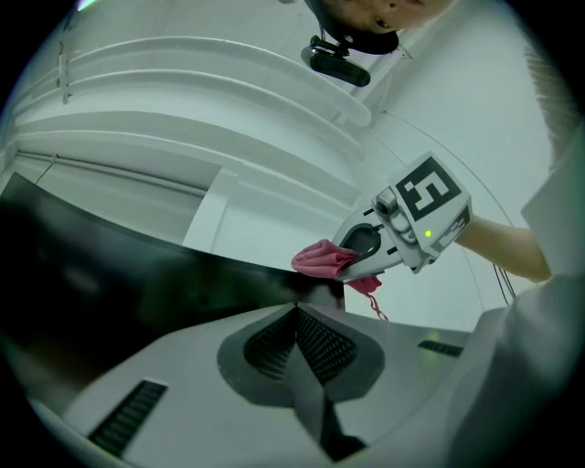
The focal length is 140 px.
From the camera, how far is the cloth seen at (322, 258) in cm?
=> 16.6
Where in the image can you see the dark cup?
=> Can't see any dark cup
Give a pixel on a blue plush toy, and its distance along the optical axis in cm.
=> Not in frame
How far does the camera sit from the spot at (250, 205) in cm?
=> 61.4
